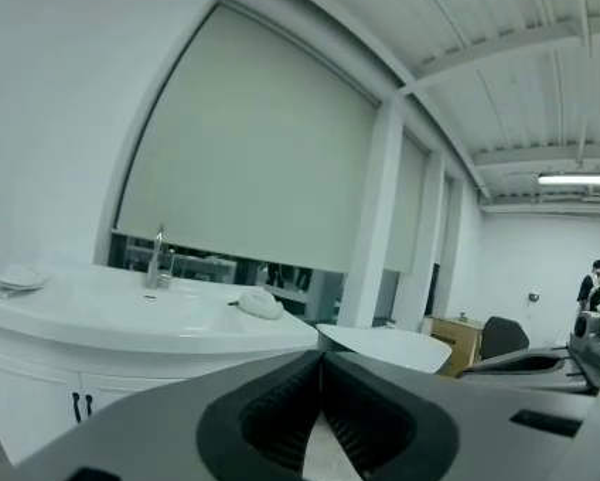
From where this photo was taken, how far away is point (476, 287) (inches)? Around 129.3 inches.
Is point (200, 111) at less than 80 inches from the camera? Yes.
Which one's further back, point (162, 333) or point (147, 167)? Point (147, 167).
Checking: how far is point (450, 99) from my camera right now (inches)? Around 67.4 inches.
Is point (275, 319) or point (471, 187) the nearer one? Point (275, 319).
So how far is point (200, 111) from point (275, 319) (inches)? Around 43.9 inches.
